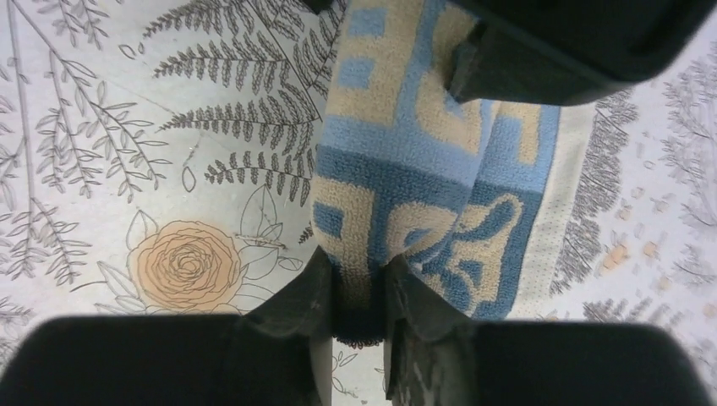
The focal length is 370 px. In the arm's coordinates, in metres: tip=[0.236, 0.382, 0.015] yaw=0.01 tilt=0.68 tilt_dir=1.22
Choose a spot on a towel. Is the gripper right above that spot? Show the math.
Towel: pixel (429, 179)
Spot straight below the gripper: (351, 239)
Gap right in the picture ≈ 0.011 m
Gap up in the picture ≈ 0.035 m
Picture right, in the arm's axes = (cos(yaw), sin(yaw)) = (cos(0.01), sin(0.01)) = (1.000, 0.010)
Picture up, in the arm's axes = (-sin(yaw), cos(yaw)) = (-0.010, 1.000)
Move = gap right * picture right + gap up * picture up = 0.011 * (1.000, 0.010) + 0.035 * (-0.010, 1.000) = (0.011, 0.035) m
New position = tip + move = (0.236, 0.382) + (0.011, 0.035) = (0.247, 0.417) m
Distance to move = sqrt(0.011^2 + 0.035^2) = 0.037 m
Lined up (within 0.02 m)? 0.037 >= 0.02, so no
